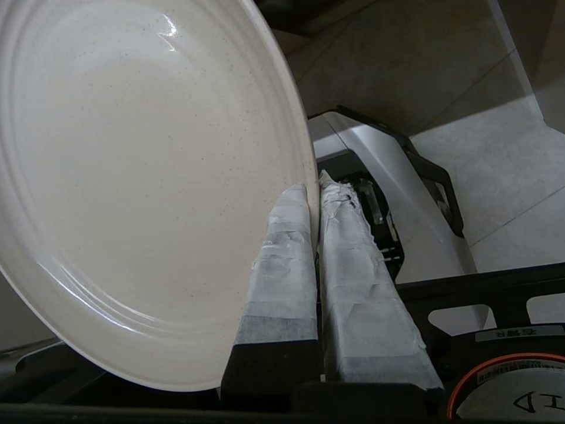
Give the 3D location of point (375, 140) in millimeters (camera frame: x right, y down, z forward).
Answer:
(190, -147, 779)

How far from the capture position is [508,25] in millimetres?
766

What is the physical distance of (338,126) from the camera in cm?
78.4

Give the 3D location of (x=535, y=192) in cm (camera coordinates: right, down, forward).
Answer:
(61.8, -4.7, 91.8)

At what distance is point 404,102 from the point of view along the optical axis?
94.9 cm

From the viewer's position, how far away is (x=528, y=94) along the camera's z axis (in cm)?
84.8

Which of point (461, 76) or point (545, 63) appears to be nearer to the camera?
point (545, 63)

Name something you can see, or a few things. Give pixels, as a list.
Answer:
- round cream-white dish (123, 177)

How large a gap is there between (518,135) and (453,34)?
281 mm

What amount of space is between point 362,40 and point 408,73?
137mm

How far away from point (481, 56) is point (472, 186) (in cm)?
31.1

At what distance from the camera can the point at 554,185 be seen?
2.943ft

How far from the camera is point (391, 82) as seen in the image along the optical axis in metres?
0.940

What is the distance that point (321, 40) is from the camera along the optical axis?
0.972 m

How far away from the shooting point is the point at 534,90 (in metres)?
0.787

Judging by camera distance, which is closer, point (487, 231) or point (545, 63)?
point (545, 63)

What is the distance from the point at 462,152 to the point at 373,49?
0.337 metres
